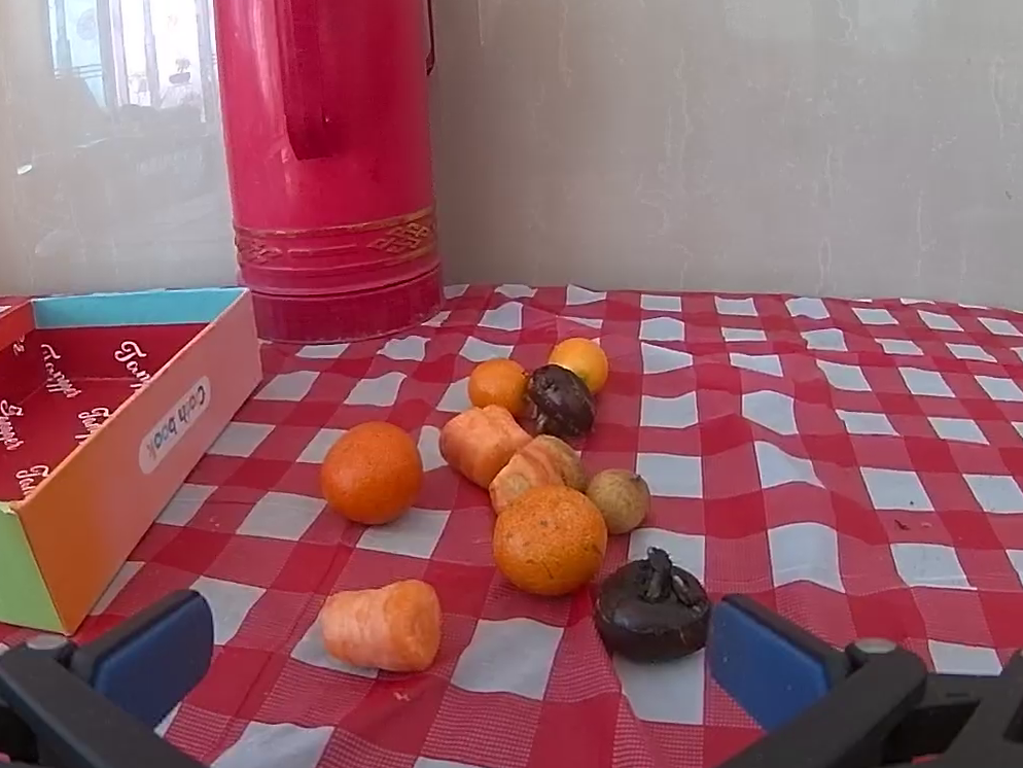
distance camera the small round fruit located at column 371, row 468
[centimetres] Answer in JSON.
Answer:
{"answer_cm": 29.4}
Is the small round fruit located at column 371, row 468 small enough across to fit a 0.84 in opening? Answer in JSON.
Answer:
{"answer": false}
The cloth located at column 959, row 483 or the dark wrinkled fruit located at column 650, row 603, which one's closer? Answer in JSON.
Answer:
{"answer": "dark wrinkled fruit"}
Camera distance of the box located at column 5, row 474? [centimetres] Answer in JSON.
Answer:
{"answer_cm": 35.2}
